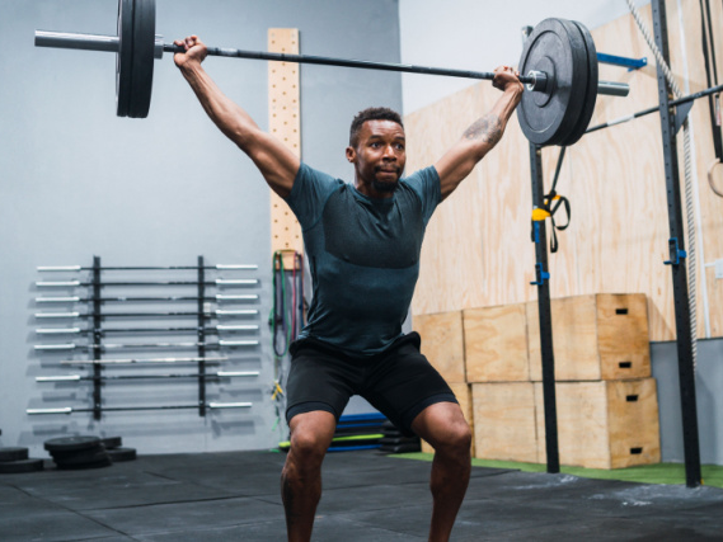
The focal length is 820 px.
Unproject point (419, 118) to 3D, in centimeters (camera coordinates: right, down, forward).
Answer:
(45, -119, 637)

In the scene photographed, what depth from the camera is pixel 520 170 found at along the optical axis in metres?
5.29

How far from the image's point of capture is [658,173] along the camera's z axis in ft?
14.6

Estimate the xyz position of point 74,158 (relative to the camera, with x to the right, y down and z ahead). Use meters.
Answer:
(-2.06, -0.81, 5.83)

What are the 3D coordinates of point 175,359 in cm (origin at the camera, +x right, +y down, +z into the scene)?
(-129, 62, 567)

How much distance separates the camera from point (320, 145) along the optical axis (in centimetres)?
637

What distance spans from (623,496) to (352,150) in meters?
1.98

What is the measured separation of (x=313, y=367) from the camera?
6.49ft

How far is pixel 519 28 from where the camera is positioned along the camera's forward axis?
528 centimetres

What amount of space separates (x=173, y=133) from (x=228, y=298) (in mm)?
1315

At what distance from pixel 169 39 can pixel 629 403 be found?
4233mm

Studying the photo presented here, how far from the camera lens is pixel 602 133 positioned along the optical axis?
15.6 feet

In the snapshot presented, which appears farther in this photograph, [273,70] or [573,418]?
[273,70]

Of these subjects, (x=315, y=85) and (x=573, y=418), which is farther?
(x=315, y=85)

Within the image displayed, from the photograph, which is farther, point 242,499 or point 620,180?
point 620,180

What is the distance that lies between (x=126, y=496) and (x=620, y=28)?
11.8 ft

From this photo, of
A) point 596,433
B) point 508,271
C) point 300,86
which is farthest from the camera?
point 300,86

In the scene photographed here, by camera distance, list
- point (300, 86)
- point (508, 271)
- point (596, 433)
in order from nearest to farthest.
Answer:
point (596, 433), point (508, 271), point (300, 86)

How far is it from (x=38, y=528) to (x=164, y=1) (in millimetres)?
4411

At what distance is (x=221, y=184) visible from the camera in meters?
6.11

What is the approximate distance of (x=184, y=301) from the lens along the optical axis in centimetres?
585

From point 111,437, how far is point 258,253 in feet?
5.50

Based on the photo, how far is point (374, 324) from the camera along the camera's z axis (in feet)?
6.66
